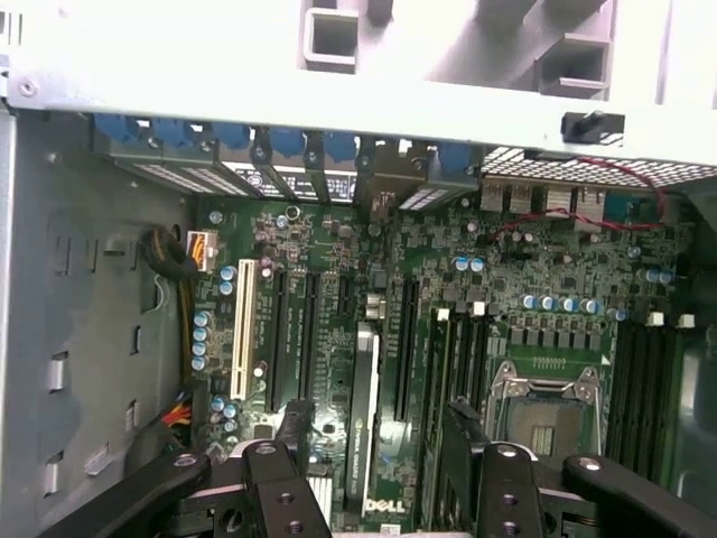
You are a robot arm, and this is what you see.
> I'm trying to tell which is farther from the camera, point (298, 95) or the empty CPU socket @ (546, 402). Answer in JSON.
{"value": "empty CPU socket @ (546, 402)"}
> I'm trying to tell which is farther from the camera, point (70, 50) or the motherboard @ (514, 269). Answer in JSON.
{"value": "motherboard @ (514, 269)"}
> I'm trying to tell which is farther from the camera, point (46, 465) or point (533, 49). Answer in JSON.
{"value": "point (533, 49)"}
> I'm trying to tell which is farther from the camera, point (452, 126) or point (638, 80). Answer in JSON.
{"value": "point (638, 80)"}
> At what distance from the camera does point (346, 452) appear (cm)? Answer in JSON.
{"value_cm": 28.6}
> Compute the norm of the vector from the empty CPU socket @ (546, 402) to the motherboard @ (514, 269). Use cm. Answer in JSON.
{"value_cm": 9.0}
